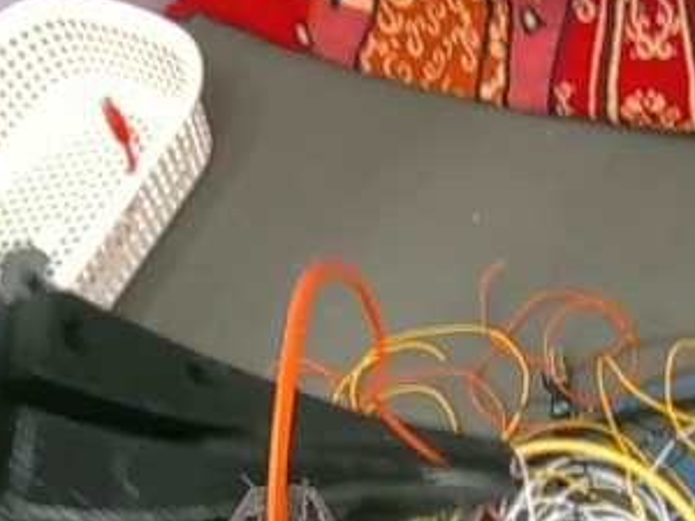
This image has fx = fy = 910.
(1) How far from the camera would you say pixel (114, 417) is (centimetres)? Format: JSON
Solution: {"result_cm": 19.6}
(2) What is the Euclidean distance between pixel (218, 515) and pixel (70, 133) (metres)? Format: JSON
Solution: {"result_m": 0.668}
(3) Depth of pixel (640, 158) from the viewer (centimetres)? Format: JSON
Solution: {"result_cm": 65.6}
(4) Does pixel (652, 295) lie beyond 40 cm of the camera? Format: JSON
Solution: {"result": true}
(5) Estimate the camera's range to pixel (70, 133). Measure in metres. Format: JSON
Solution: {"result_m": 0.807}
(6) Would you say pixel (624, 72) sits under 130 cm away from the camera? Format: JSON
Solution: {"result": true}
